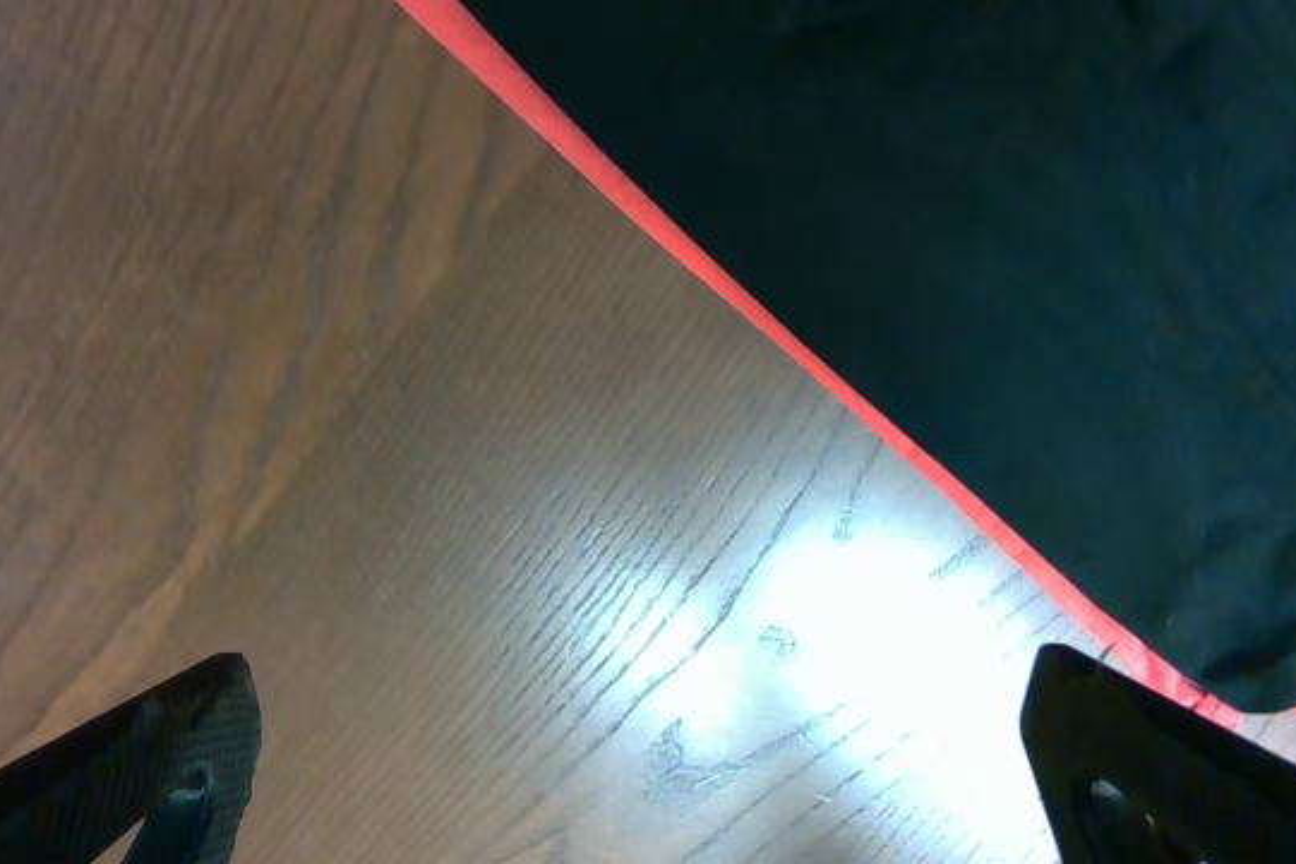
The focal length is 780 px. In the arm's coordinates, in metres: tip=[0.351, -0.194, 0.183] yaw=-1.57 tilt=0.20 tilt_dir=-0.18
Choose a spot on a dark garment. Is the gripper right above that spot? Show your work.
Dark garment: at (1054, 202)
Going straight down, the gripper lands at: (617, 403)
Offset right in the image: about 0.147 m
Offset up in the image: about 0.071 m
Image right, in the arm's axes = (cos(yaw), sin(yaw)) = (cos(-1.57), sin(-1.57)) = (0.001, -1.000)
Image up, in the arm's axes = (-sin(yaw), cos(yaw)) = (1.000, 0.001)
Move = offset right * image right + offset up * image up = 0.147 * (0.001, -1.000) + 0.071 * (1.000, 0.001) = (0.071, -0.147) m
New position = tip + move = (0.351, -0.194) + (0.071, -0.147) = (0.422, -0.341) m
Length of the move = sqrt(0.071^2 + (-0.147)^2) = 0.163 m
Lined up (within 0.02 m)? 0.163 >= 0.02, so no
